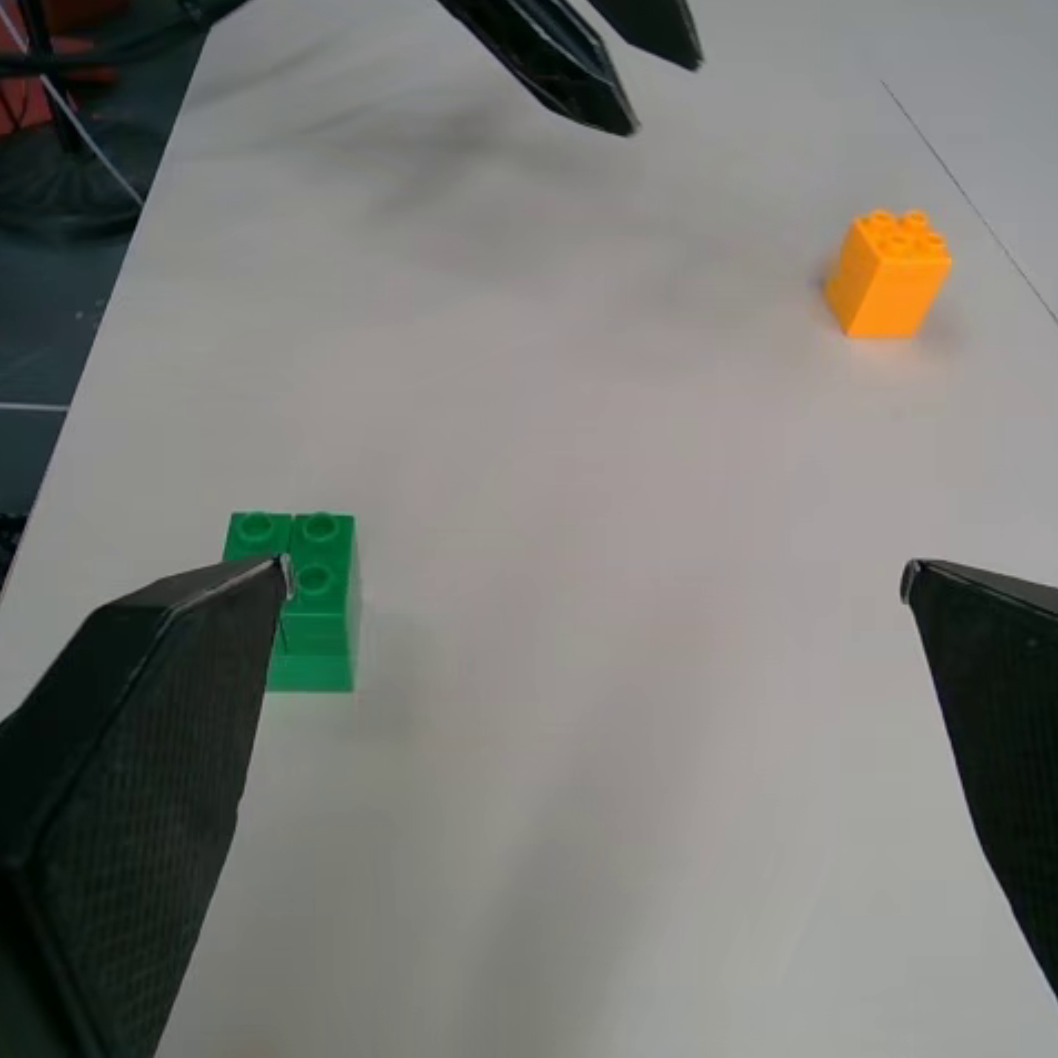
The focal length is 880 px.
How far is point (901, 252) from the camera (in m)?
0.315
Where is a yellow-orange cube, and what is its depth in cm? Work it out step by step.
Position in the image: (883, 285)
Edges: (856, 336), (919, 211)
Apparent size = √((919 - 856)² + (336 - 211)²) = 140 px
Real size ≈ 5.2 cm
Distance from the camera = focal length · real size / apparent size = 880 · 5.2 / 140 = 32.7 cm
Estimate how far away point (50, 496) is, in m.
0.263
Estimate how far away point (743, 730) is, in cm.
22.7
